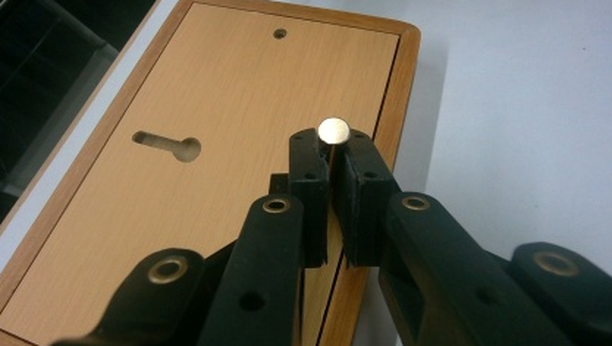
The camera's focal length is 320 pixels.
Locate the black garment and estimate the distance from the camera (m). This photo doesn't show any black garment.
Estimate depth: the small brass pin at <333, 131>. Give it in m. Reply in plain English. Measured from the camera, the small brass pin at <333, 131> is 0.095 m away.
